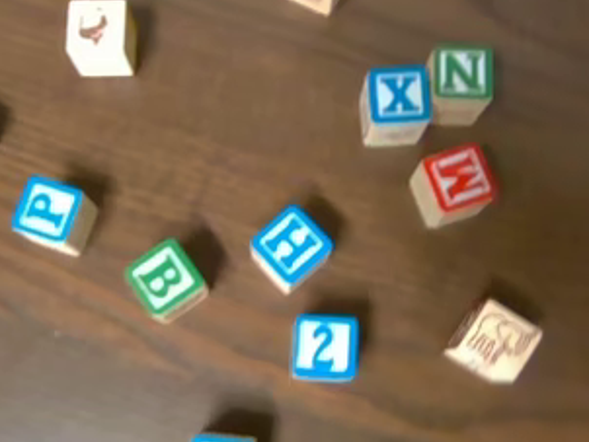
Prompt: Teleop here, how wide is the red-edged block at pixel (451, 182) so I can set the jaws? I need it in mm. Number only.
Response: 37

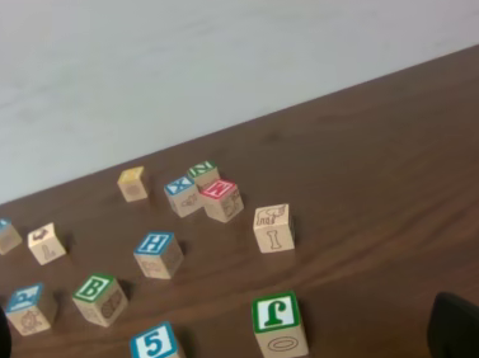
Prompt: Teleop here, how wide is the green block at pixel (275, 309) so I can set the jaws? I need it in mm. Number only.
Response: 30

